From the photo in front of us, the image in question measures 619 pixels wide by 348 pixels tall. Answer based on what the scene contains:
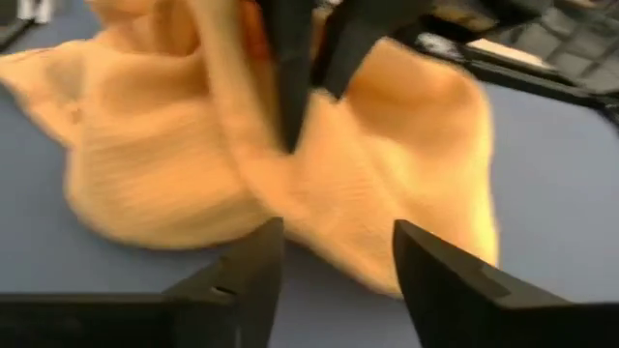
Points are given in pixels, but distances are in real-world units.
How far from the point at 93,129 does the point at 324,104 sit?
92 mm

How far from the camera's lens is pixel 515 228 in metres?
0.253

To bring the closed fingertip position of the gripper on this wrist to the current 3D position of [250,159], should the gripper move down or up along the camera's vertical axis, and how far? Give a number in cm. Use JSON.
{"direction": "up", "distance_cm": 2.5}

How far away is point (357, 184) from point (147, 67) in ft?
0.336

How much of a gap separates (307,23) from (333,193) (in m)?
0.063

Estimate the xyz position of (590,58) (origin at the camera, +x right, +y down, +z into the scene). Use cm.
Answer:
(292.8, -123.7, 323.2)

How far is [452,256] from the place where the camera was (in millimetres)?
76

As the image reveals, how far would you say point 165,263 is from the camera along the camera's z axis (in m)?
0.157

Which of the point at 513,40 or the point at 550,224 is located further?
the point at 513,40

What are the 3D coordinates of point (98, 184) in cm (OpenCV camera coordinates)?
(-8.6, 0.3, 12.4)

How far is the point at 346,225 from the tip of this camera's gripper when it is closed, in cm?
1.5

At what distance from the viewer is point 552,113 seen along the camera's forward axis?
0.445 m

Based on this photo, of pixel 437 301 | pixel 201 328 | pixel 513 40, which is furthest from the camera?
pixel 513 40

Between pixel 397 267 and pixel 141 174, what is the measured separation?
0.345 ft

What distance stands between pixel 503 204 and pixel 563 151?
0.181m

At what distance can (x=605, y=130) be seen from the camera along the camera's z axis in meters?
0.459

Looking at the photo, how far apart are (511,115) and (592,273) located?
8.75 inches

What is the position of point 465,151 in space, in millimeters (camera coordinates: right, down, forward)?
(78, -13, 157)

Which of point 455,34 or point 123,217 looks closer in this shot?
point 123,217

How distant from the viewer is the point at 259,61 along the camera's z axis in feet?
0.410

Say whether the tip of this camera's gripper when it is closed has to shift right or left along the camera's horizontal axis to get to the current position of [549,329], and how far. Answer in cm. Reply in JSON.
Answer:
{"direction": "right", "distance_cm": 2.4}

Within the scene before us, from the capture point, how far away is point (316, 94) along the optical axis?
0.119 metres

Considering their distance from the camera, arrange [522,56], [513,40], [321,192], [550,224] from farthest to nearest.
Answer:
[513,40]
[522,56]
[550,224]
[321,192]

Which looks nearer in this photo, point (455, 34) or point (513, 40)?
point (455, 34)

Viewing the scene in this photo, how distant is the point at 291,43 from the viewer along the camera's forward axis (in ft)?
0.360

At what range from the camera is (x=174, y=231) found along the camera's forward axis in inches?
5.23

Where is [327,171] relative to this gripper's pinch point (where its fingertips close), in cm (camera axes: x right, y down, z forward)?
(-0.4, -2.0, 1.2)
